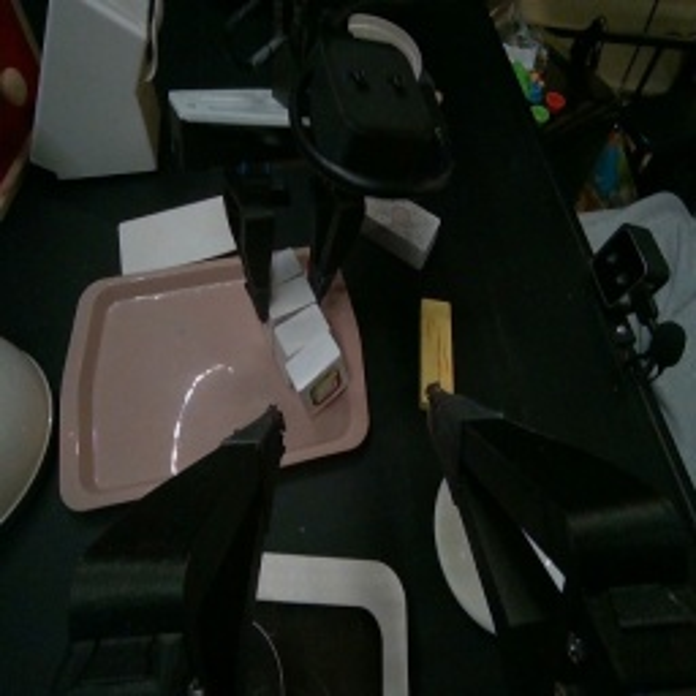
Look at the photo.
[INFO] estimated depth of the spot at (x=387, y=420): 27.9 centimetres
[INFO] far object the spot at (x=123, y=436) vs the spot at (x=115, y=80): the spot at (x=115, y=80)
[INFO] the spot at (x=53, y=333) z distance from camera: 28.8 centimetres
